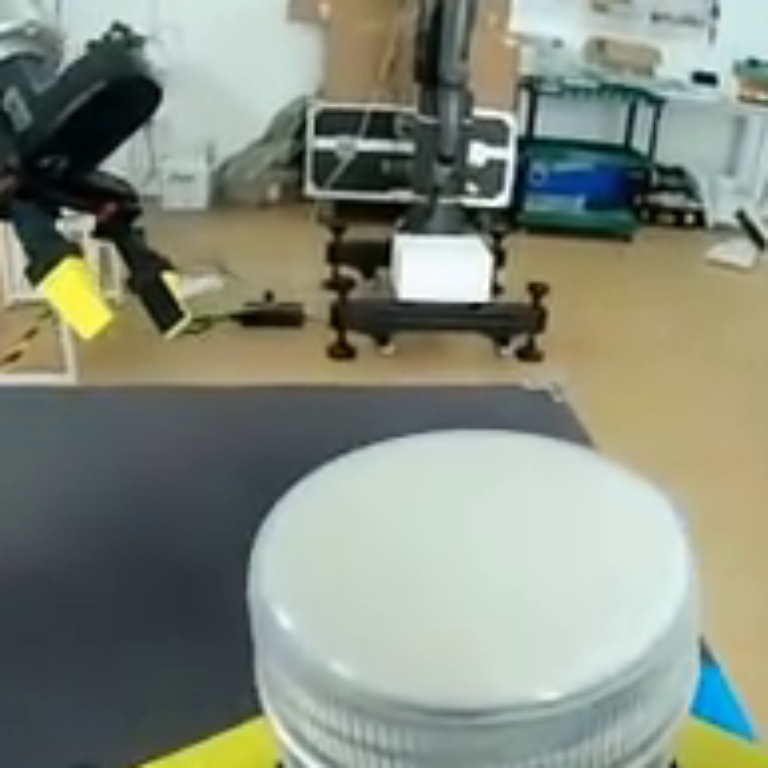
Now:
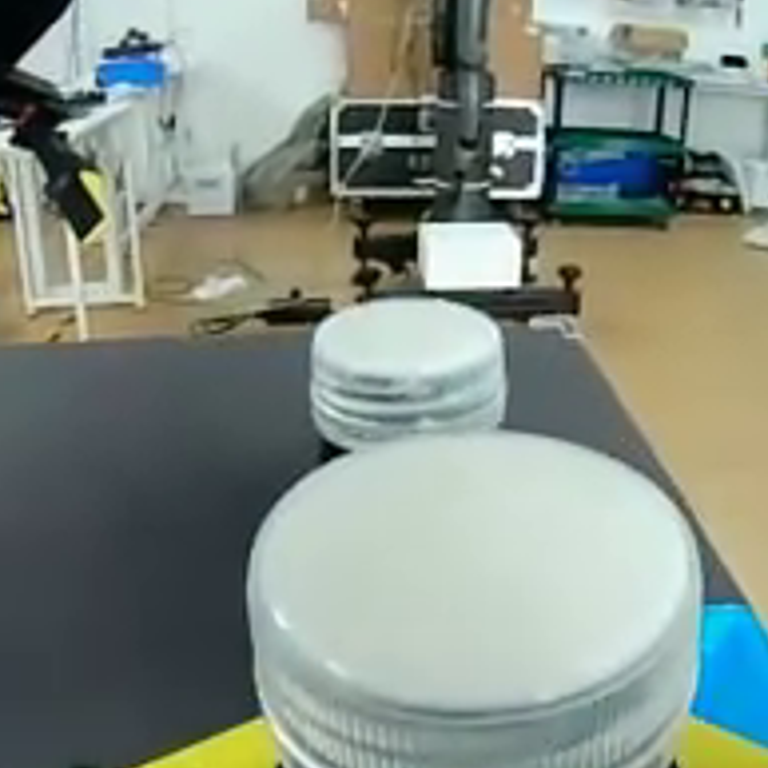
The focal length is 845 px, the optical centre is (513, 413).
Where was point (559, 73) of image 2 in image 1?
[533, 85]
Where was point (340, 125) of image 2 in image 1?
[316, 127]
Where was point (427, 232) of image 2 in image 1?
[401, 243]
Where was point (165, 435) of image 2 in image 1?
[214, 487]
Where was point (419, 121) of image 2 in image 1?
[395, 127]
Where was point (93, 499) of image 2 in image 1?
[160, 548]
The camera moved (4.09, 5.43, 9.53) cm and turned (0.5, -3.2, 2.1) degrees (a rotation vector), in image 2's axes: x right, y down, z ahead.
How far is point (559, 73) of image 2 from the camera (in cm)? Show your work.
Match in image 1: (533, 85)
Lens distortion: too large to triangulate
Estimated depth ≈ 376.6 cm
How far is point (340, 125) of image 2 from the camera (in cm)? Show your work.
Match in image 1: (316, 127)
Lens distortion: too large to triangulate
Estimated depth ≈ 345.9 cm
